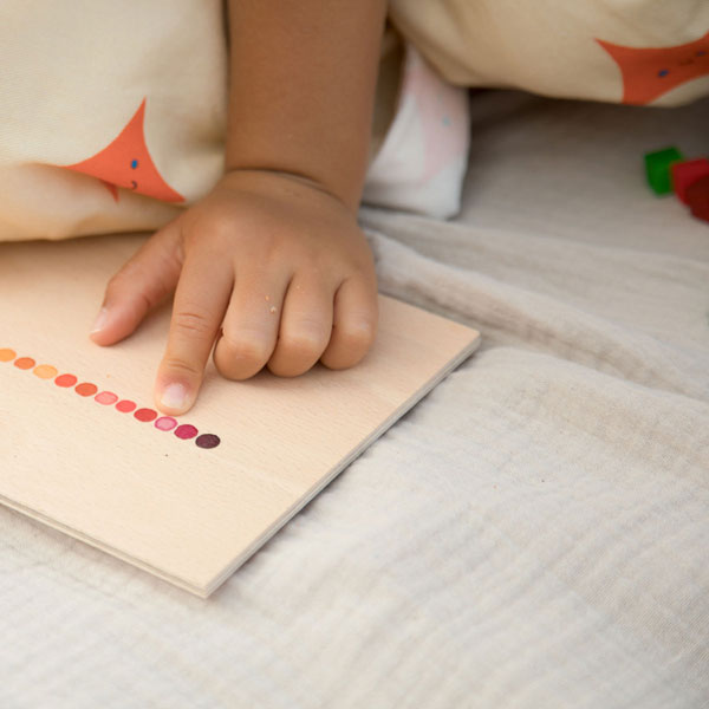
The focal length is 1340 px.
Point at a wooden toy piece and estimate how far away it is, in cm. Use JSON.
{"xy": [661, 169], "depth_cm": 42.3}
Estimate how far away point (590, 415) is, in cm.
33.3
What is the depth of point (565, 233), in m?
0.41
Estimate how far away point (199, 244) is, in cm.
35.2
